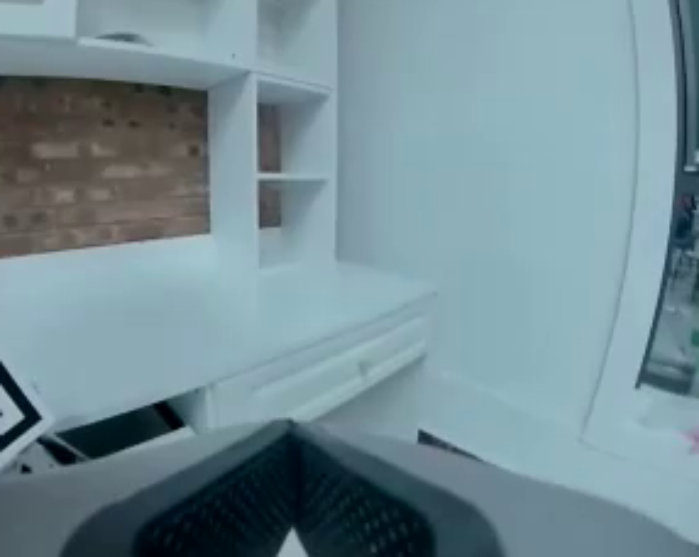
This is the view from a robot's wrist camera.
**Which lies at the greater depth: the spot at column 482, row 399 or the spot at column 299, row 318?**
The spot at column 482, row 399.

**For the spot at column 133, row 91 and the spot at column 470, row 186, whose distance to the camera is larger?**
The spot at column 470, row 186.

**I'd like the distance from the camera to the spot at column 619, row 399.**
34.9 inches.

